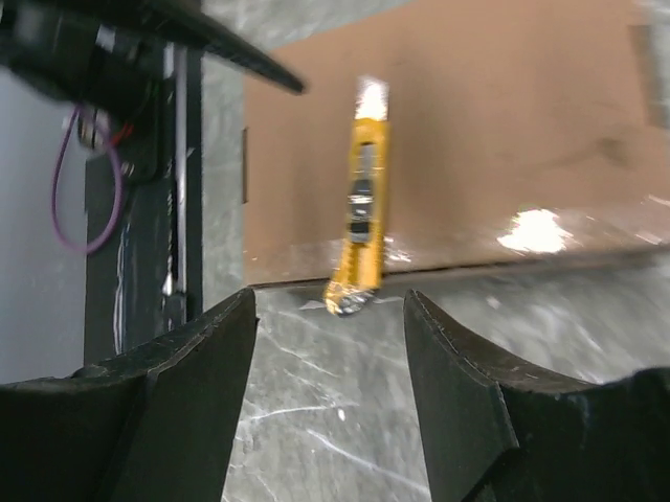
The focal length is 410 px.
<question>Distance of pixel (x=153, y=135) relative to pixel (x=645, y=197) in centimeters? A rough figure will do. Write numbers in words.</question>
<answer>Forty-three centimetres</answer>
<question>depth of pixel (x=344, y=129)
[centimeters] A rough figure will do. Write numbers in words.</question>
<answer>Twenty-eight centimetres</answer>
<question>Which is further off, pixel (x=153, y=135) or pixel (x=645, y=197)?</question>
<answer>Pixel (x=153, y=135)</answer>
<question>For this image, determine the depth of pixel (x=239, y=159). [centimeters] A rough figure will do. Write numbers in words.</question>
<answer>Thirty-nine centimetres</answer>
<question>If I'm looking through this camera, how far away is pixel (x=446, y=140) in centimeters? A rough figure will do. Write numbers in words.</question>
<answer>Twenty-five centimetres</answer>
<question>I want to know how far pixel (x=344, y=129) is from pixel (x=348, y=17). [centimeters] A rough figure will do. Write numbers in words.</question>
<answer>Sixteen centimetres</answer>
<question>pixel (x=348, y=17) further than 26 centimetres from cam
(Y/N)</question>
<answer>Y</answer>
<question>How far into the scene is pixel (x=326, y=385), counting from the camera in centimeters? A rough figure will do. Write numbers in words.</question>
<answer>Thirty-three centimetres</answer>
